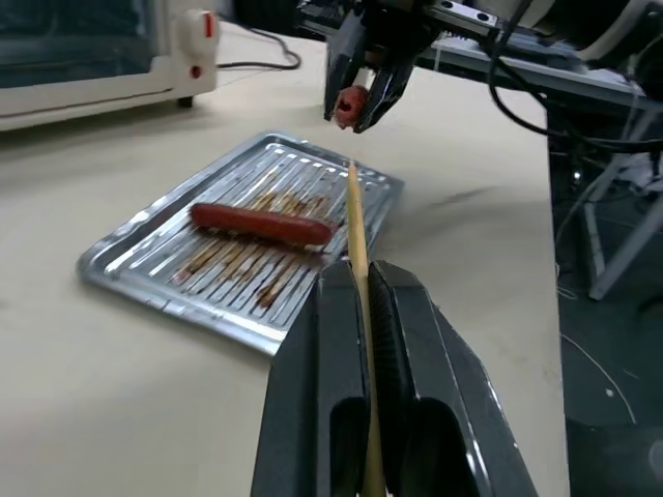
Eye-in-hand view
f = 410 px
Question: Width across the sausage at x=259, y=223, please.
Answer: around 1.7 centimetres

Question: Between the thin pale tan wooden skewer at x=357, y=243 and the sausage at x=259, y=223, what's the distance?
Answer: around 16.3 centimetres

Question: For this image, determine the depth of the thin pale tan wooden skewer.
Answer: around 11.0 centimetres

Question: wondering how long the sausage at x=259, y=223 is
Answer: around 9.3 centimetres

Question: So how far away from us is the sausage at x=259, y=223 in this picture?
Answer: around 26.3 centimetres

